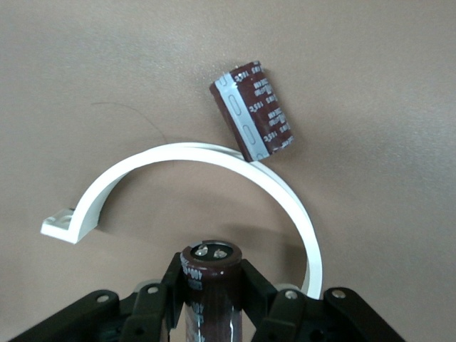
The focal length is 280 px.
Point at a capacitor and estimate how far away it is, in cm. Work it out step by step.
Location: (211, 285)
Opposite edges: (186, 291), (240, 291)
Apparent size = 240 - 186 = 54 px
True size ≈ 2.6 cm
Distance from the camera = focal length × true size / apparent size = 280 × 2.6 / 54 = 13.5 cm
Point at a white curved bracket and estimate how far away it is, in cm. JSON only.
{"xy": [214, 153], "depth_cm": 15.0}
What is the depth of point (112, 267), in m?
0.207
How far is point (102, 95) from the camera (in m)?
0.175
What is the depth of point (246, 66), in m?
0.136
